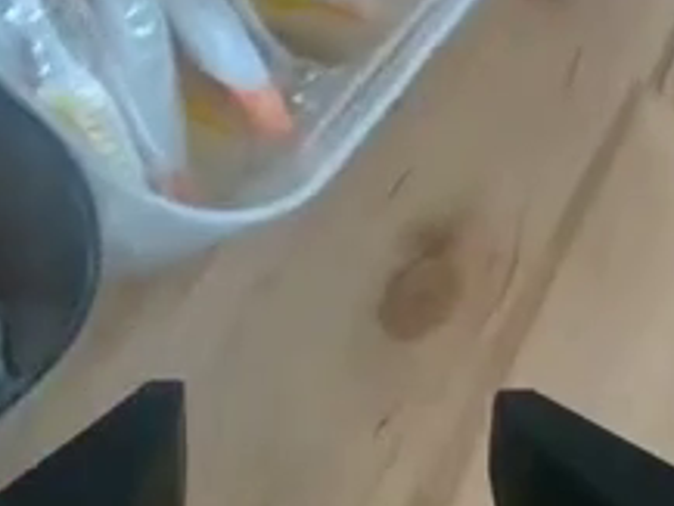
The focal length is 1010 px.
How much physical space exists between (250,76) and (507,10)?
116 millimetres

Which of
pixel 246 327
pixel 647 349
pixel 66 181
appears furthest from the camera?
pixel 647 349

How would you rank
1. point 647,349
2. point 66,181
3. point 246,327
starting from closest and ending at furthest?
point 66,181
point 246,327
point 647,349

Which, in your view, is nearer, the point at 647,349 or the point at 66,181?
the point at 66,181

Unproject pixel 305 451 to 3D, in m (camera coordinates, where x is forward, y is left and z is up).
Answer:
(0.231, 0.008, -0.046)

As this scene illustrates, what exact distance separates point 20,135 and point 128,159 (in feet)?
0.134

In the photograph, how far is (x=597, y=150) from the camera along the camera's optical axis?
29.4 centimetres

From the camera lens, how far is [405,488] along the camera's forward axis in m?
0.239

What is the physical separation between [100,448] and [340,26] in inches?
5.92

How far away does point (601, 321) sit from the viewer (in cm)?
27.7

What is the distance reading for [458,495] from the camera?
0.245 m

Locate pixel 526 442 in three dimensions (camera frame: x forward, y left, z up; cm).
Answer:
(9.1, -1.7, -1.7)

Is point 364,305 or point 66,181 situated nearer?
point 66,181

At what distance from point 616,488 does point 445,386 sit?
0.172 m

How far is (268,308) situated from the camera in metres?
0.236

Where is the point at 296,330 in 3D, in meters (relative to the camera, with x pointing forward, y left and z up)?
(0.238, 0.010, -0.018)

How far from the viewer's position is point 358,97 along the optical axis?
18.5cm

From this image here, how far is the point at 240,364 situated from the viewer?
230 mm

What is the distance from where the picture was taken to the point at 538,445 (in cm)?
8.8

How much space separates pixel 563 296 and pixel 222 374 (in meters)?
0.099

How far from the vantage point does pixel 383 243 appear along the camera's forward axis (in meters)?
0.255

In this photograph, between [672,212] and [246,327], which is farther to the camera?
[672,212]

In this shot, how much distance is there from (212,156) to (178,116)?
1.1cm
